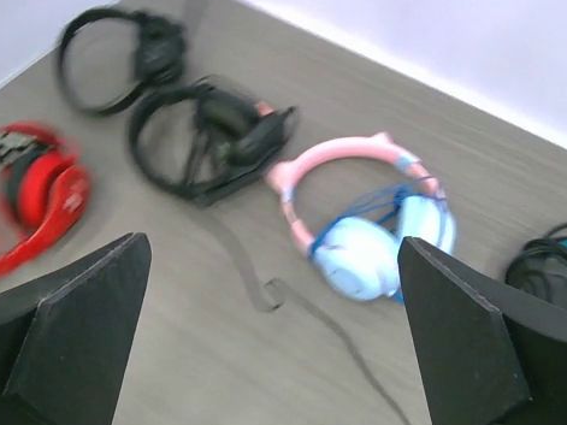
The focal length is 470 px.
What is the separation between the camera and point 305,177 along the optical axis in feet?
1.916

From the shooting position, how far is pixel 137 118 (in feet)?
1.863

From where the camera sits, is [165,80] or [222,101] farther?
[165,80]

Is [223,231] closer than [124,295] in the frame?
No

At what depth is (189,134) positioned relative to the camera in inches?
24.10

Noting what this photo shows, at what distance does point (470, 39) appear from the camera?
0.599m

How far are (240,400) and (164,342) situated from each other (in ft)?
0.313

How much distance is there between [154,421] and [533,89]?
1.938 feet

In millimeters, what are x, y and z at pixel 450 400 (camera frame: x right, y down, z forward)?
(38, 42, 108)

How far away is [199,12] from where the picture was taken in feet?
2.405

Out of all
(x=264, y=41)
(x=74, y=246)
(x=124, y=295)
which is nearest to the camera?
(x=124, y=295)

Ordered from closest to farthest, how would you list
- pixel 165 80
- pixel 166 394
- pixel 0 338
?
pixel 0 338, pixel 166 394, pixel 165 80

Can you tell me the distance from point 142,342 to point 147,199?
169 mm

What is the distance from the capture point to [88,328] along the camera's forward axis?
0.347 ft

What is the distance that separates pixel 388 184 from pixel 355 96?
0.493 ft

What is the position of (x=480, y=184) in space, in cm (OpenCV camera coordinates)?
(24.8, -3.5, 59.1)

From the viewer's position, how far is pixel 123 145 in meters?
0.599

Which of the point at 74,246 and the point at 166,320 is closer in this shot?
the point at 166,320

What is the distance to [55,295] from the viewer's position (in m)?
0.093

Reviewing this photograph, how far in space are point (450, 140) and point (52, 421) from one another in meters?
0.613

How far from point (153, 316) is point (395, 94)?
43.6cm

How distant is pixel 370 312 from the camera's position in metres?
0.504

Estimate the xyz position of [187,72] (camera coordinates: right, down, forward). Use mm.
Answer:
(-138, -200, 666)
